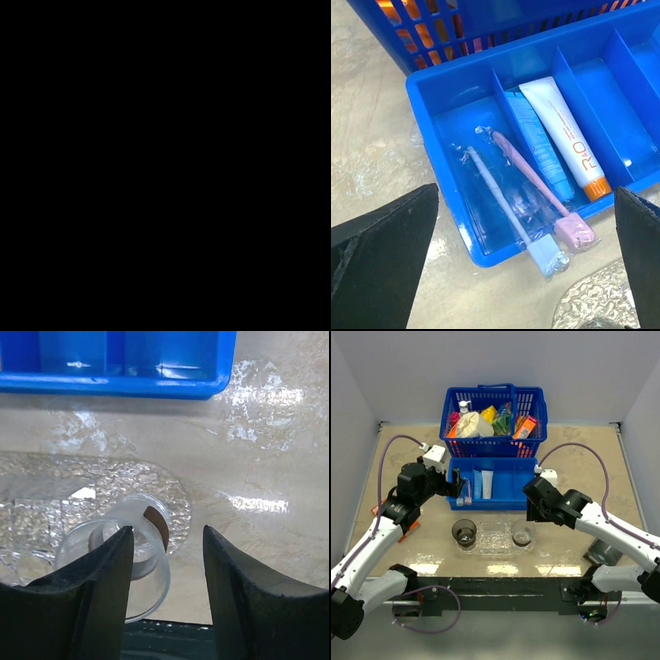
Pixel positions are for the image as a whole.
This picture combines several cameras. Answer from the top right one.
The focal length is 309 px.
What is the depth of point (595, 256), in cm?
34.3
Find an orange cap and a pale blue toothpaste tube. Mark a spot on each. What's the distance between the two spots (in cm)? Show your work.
Orange cap: at (597, 188), depth: about 33.5 cm
Pale blue toothpaste tube: at (541, 147), depth: about 34.9 cm
Offset across the image: about 7.6 cm
Depth offset = 34.9 - 33.5 = 1.4 cm
Straight-line distance = sqrt(offset across the image^2 + depth offset^2) = sqrt(7.6^2 + 1.4^2) = 7.7 cm
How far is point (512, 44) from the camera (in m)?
0.33
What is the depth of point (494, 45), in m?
0.34
